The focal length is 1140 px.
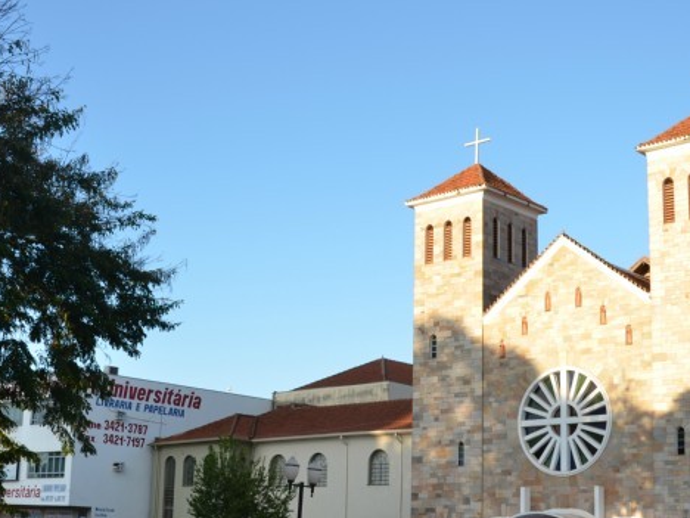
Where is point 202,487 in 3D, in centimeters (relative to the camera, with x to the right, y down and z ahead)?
(-540, 867, 4287)

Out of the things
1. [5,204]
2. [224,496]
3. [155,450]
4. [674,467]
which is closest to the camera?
[5,204]

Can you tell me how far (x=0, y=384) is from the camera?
22.6 m

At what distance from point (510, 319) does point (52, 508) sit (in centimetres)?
2472

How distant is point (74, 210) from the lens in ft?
76.7

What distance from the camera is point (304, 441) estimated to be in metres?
48.6

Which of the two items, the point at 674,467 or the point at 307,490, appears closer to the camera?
the point at 674,467

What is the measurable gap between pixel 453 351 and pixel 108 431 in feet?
62.7

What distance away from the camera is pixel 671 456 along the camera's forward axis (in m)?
35.0

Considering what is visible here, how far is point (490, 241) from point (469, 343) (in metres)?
4.03

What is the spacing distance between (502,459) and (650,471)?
5.57 m

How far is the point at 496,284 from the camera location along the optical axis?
42.5 m

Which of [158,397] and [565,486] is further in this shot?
[158,397]

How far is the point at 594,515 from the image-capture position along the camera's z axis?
118 ft

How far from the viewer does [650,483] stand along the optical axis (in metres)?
35.5

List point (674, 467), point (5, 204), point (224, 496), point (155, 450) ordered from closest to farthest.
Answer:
1. point (5, 204)
2. point (674, 467)
3. point (224, 496)
4. point (155, 450)

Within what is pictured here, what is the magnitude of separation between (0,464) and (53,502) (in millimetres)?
29853

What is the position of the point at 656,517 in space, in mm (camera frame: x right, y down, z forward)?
(9617, 7959, 34889)

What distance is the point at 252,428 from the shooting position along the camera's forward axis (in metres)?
52.2

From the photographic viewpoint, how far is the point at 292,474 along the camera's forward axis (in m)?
23.1

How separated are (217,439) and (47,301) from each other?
2898cm

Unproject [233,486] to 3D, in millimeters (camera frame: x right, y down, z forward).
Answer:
(-4097, 8364, 41615)

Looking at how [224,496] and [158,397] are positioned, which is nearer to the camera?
[224,496]
